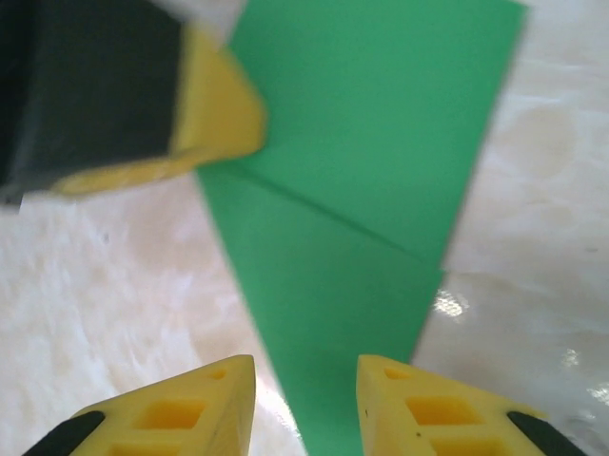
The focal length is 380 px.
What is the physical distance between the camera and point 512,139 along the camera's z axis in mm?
130

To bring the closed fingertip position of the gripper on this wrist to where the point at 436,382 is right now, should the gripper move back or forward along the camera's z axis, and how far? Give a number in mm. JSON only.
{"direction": "back", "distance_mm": 19}

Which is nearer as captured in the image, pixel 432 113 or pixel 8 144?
pixel 8 144

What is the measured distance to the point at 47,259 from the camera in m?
0.235

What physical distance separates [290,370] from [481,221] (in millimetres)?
89

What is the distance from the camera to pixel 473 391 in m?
0.070

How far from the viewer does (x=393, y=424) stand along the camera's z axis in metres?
0.060

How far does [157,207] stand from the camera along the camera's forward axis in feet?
0.657

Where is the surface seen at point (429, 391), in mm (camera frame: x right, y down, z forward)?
(24, 30, 71)

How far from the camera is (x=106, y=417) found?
0.062 meters

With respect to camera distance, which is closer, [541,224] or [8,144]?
[8,144]

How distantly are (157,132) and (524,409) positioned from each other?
3.70 inches

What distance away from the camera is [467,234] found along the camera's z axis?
0.130 metres

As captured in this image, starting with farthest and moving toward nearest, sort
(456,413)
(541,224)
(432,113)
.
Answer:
(432,113) > (541,224) > (456,413)

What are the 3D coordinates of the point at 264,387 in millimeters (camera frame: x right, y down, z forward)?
(-17, 63, 152)

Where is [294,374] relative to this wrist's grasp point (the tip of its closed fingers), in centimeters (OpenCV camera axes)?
(-0.5, 2.0, 5.1)

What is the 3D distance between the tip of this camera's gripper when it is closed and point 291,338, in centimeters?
5.4

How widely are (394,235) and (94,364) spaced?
172mm

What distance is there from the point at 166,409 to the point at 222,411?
1.4 cm

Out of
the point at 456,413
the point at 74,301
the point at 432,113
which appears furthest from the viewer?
the point at 74,301

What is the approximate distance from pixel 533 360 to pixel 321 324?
0.071 metres

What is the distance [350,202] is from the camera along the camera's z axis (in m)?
0.146

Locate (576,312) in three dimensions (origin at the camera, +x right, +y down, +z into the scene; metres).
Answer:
(0.082, 0.024, 0.112)

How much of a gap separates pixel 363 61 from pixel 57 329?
0.726 feet

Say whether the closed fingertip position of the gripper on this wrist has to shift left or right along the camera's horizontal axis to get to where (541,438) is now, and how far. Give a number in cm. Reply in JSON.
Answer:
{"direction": "right", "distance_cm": 3.5}

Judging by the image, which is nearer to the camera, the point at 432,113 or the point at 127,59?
the point at 127,59

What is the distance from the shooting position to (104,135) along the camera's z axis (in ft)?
0.271
